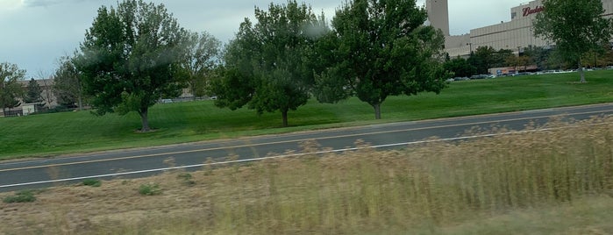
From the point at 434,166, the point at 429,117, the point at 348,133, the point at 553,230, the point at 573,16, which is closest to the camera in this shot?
the point at 553,230

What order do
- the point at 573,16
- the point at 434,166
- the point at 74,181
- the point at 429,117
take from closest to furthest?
the point at 434,166, the point at 74,181, the point at 429,117, the point at 573,16

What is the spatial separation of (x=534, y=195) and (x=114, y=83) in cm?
3073

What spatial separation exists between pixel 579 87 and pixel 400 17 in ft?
87.0

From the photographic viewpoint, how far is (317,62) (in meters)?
27.8

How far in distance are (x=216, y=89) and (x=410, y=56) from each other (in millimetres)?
13365

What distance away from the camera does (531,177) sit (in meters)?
7.17

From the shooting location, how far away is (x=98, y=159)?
1483 cm

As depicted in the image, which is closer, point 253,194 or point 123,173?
point 253,194

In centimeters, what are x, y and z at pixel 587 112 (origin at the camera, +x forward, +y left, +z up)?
(1938, -922, 16)

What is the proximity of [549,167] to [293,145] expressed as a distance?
8.46 meters

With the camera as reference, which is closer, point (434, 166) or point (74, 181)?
point (434, 166)

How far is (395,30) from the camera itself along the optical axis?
2620cm

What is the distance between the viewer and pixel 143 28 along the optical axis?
1357 inches

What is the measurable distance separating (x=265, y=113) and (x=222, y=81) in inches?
323

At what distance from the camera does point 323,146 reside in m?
13.8

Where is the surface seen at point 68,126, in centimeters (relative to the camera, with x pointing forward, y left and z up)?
(4159, 1676, -65)

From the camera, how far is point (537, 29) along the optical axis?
47.9m

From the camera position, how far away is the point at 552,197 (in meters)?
7.06

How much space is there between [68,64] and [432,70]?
139 feet

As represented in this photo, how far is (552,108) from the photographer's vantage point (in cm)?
2355

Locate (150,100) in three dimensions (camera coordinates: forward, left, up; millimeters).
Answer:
(35344, 9352, 1024)

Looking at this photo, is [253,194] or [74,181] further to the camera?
[74,181]
